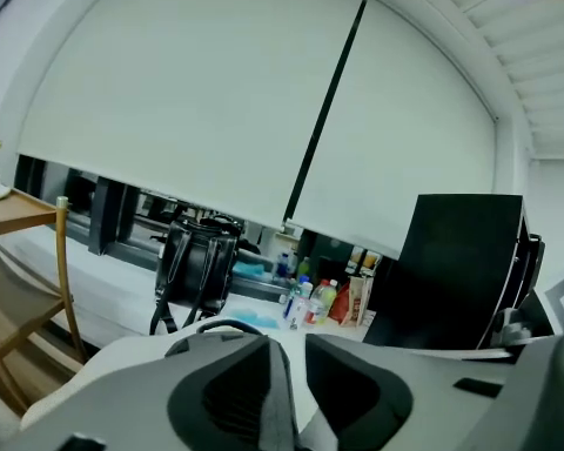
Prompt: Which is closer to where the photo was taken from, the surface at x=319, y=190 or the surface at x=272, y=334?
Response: the surface at x=272, y=334

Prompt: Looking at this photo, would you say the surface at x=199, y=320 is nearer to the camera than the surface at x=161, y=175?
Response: yes

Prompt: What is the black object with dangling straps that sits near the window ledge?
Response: It is a black bag, which looks like a backpack.

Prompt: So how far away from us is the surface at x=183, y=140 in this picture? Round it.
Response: 0.60 metres

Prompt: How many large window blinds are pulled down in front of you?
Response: There are two large blinds pulled down.

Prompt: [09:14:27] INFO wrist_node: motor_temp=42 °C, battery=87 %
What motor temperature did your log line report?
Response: The log line reported a motor temperature of 42 °C.

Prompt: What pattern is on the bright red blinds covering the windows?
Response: The blinds aren't bright red; they're plain and pale, with no visible pattern.

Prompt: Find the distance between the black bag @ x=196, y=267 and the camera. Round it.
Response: 0.56 metres

